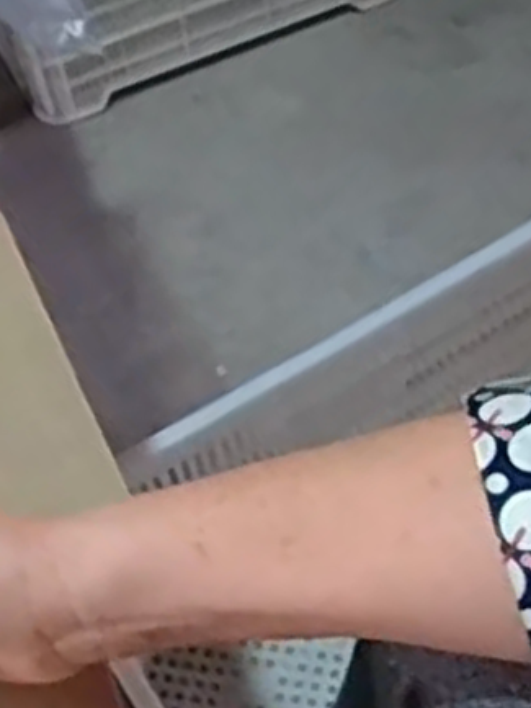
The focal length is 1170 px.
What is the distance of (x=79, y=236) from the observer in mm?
1572

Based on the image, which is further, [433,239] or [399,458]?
[433,239]

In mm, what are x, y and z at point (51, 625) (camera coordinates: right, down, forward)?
(-67, 85, 365)

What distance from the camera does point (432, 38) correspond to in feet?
5.900

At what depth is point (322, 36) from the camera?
1.634m

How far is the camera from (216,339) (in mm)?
1450

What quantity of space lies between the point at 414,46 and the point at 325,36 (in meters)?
0.219

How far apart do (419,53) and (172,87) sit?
0.382 m

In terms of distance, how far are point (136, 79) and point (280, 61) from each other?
21.9 centimetres

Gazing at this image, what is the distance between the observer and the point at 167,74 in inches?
67.51

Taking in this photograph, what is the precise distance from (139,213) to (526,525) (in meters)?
1.278

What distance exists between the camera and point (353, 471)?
36.0cm

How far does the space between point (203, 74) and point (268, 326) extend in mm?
424

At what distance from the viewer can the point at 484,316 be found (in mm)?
1153

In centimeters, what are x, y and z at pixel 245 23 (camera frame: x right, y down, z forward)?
(-2.8, -47.3, 170.4)

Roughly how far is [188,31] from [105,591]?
142.9 cm

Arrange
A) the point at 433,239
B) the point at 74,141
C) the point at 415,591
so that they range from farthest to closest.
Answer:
the point at 74,141
the point at 433,239
the point at 415,591

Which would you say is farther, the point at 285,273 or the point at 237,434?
the point at 285,273

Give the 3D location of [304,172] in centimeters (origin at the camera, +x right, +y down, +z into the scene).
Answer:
(5.3, -24.3, 158.0)

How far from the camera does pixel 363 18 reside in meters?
1.765

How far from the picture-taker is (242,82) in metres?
1.641

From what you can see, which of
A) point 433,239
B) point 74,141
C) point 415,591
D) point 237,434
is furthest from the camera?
point 74,141
